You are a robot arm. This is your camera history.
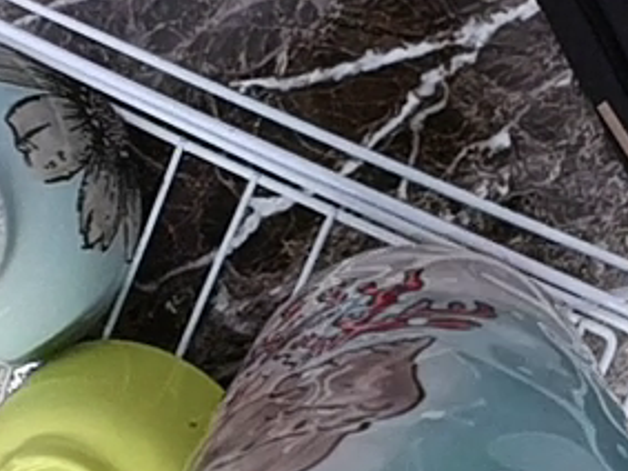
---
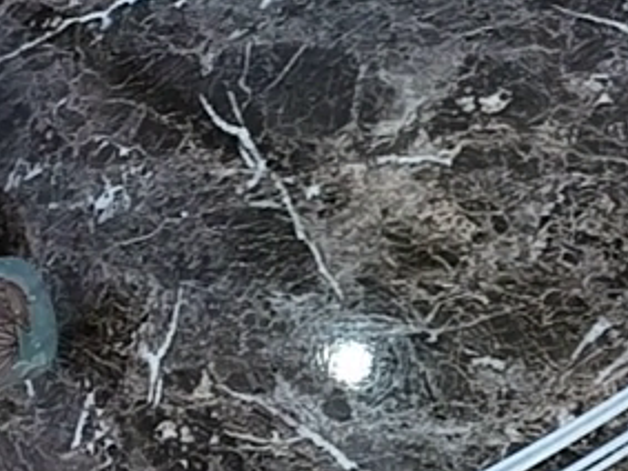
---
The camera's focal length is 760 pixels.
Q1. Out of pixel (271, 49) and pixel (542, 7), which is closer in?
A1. Pixel (542, 7)

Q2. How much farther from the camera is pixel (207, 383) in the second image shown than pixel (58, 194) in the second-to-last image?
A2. 194 millimetres

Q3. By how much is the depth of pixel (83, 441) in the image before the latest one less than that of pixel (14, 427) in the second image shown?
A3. 277 millimetres

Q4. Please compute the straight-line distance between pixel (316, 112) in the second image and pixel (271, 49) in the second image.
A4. 59 millimetres

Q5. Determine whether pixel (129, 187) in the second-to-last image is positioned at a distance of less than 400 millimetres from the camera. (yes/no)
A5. Yes

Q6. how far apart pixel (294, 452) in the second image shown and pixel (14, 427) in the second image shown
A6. 226 millimetres

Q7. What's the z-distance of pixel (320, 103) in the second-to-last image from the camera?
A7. 275 millimetres

